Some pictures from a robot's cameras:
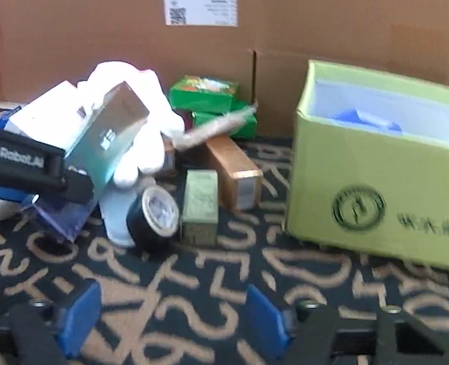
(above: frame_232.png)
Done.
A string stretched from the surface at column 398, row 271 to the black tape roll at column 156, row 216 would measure 6.6 in.
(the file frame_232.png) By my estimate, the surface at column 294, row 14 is 13.7 in from the camera.
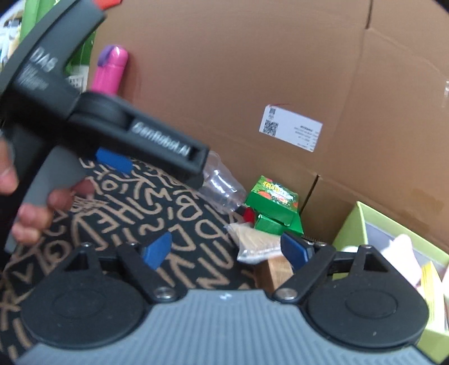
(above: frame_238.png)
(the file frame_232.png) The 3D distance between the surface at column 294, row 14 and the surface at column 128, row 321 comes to 12.6 in.
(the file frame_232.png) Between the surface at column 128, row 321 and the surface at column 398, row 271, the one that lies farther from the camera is the surface at column 398, row 271.
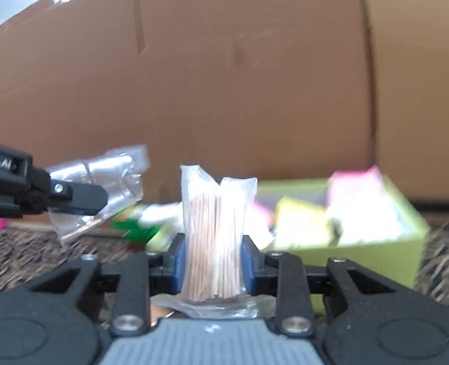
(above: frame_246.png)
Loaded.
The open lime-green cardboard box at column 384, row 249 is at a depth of 9.1 in.
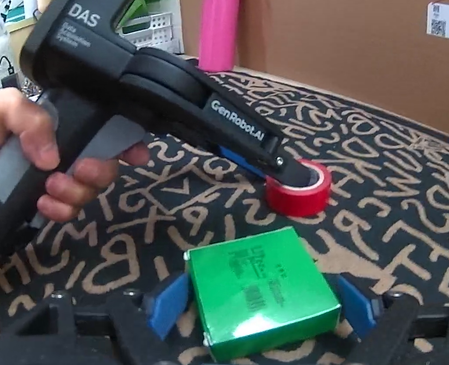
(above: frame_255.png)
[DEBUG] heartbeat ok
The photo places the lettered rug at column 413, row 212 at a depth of 8.2 in.
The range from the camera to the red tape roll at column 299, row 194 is 8.1 in.
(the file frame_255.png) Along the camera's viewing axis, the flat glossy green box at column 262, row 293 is 5.0 in out.
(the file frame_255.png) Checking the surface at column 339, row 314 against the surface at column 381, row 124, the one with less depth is the surface at column 339, row 314.
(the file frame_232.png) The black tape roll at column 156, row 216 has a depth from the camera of 9.0 in.
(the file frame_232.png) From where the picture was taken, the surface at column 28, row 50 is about 17.4 in away.
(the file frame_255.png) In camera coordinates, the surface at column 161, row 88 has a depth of 5.1 in.
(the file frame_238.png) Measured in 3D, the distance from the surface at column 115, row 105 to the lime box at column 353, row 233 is 9.1 in.
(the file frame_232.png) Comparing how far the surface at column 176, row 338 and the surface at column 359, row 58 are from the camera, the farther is the surface at column 359, row 58.
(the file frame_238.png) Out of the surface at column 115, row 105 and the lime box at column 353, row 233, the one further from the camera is the lime box at column 353, row 233.
